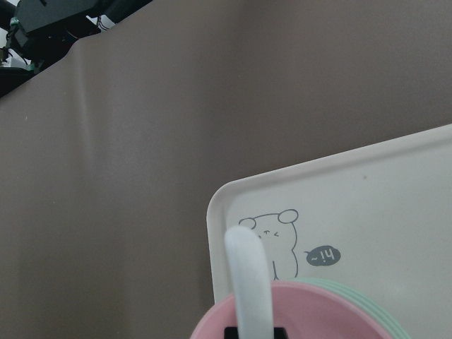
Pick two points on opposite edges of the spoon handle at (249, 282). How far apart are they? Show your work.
Real size ≈ 2.4 cm
Opposite edges: (232, 285), (269, 280)
Apparent size = sqrt((269 - 232)^2 + (285 - 280)^2) = 37 px
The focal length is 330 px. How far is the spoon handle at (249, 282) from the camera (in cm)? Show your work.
Depth = focal length * real size / apparent size = 330 * 2.4 / 37 = 21.4 cm
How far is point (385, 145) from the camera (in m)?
0.263
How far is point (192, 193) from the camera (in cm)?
35.4
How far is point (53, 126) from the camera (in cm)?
51.4
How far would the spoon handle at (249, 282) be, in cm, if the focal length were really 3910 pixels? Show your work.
Depth = focal length * real size / apparent size = 3910 * 2.4 / 37 = 253.6 cm
